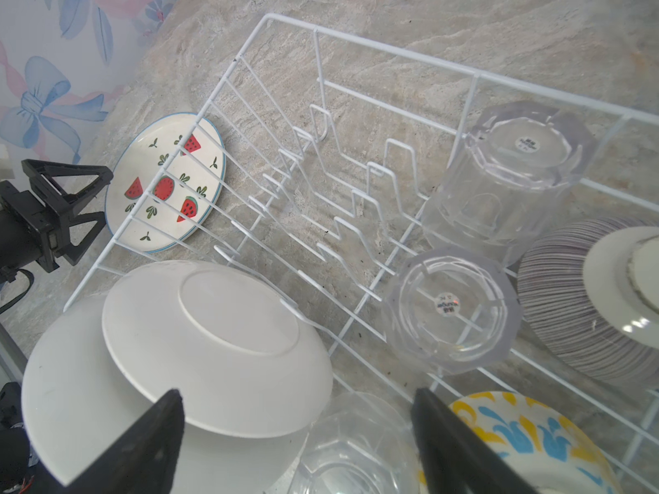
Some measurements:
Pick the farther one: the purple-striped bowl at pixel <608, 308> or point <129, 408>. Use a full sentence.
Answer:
Of the purple-striped bowl at pixel <608, 308> and point <129, 408>, the more remote from the camera is the purple-striped bowl at pixel <608, 308>.
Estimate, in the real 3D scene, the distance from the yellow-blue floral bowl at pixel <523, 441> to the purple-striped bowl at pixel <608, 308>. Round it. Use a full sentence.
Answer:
The yellow-blue floral bowl at pixel <523, 441> and the purple-striped bowl at pixel <608, 308> are 0.09 m apart.
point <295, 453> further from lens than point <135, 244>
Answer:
no
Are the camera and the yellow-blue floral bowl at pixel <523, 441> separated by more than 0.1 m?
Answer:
yes
